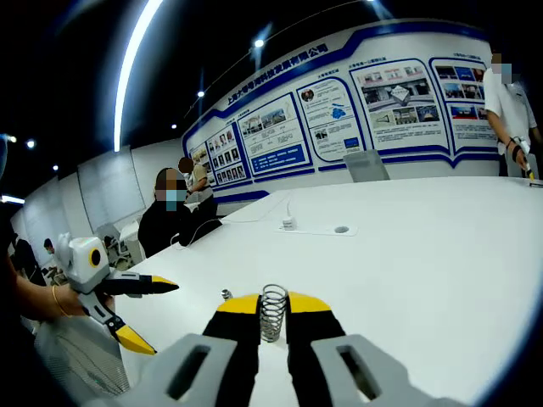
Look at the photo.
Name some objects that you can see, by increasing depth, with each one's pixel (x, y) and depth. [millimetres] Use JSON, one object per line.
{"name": "white power adapter", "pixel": [289, 223], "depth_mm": 557}
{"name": "gray office chair", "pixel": [363, 165], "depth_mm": 1299}

